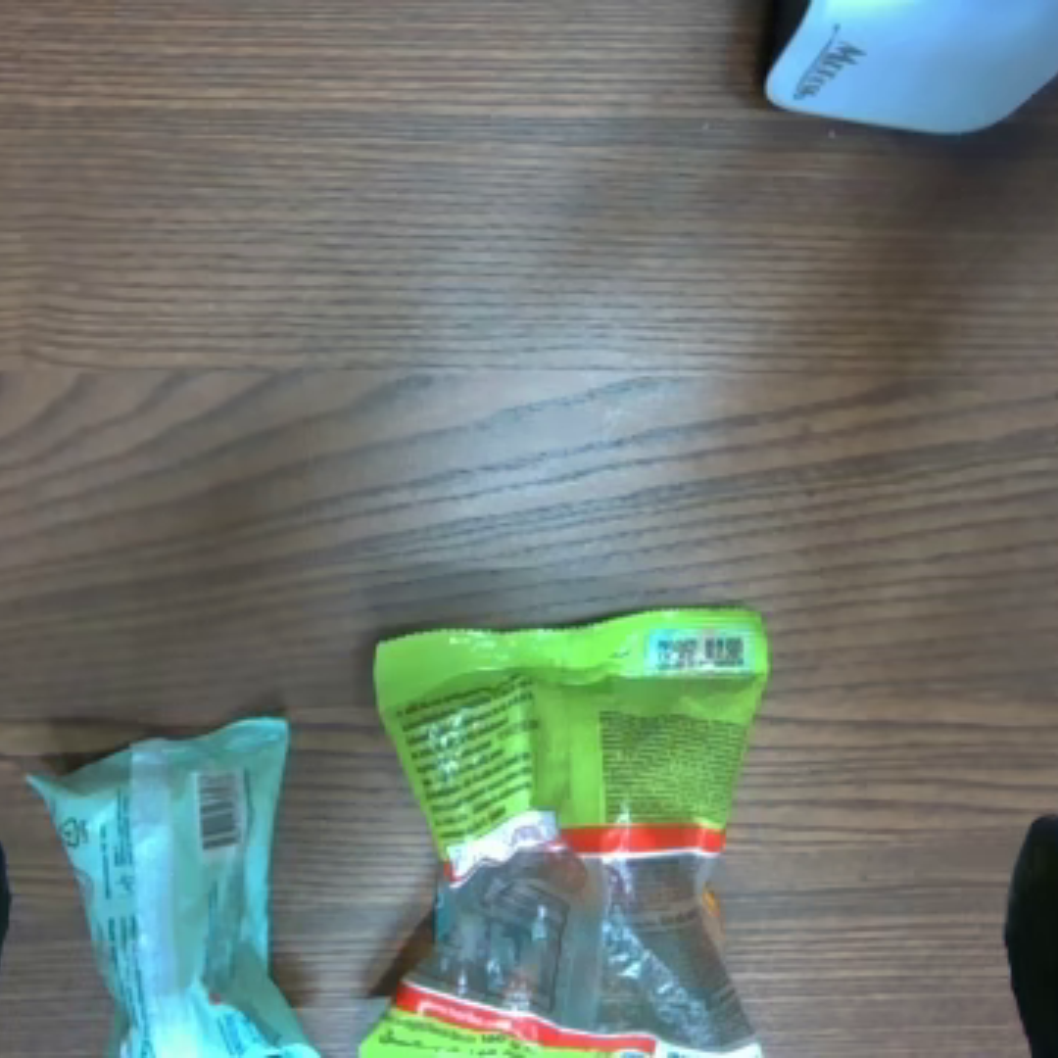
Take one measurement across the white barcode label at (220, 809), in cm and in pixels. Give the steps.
Physical size ≈ 2.3 cm
Opposite edges: (220, 774), (220, 847)
Size in pixels = 847 - 774 = 73 px
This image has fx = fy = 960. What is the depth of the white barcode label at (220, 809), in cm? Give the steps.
Depth = focal length * physical size / size in pixels = 960 * 2.3 / 73 = 30.2 cm
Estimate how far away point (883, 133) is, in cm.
35.1
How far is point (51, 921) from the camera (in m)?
0.338
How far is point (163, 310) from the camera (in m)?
0.332
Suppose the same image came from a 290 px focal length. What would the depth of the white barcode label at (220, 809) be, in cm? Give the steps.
Depth = focal length * physical size / size in pixels = 290 * 2.3 / 73 = 9.1 cm
